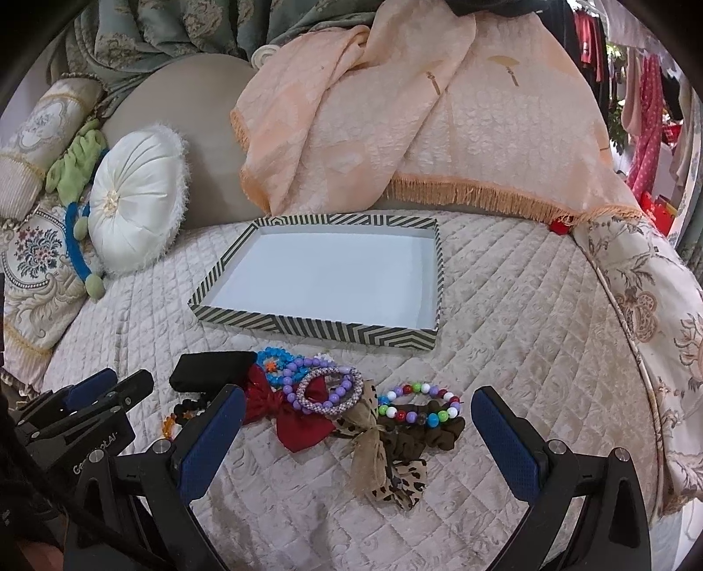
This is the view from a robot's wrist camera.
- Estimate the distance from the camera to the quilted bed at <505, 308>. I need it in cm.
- 31.0 cm
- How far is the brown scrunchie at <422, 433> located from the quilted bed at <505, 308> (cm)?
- 20.4 cm
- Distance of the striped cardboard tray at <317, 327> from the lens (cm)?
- 29.1 cm
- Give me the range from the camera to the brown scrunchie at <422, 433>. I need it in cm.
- 20.5 cm
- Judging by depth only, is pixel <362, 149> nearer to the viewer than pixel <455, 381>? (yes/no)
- no
